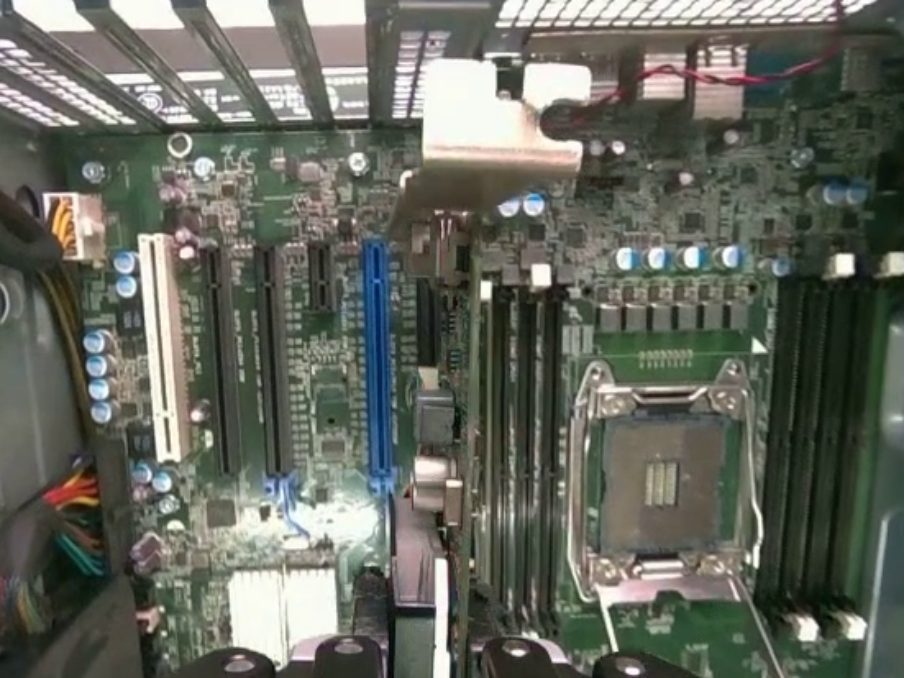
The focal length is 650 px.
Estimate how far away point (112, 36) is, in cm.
14.9
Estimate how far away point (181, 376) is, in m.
0.251
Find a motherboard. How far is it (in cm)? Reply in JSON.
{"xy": [289, 381], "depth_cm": 25.7}
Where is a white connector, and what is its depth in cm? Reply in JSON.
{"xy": [166, 363], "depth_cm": 24.2}
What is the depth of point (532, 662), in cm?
10.3
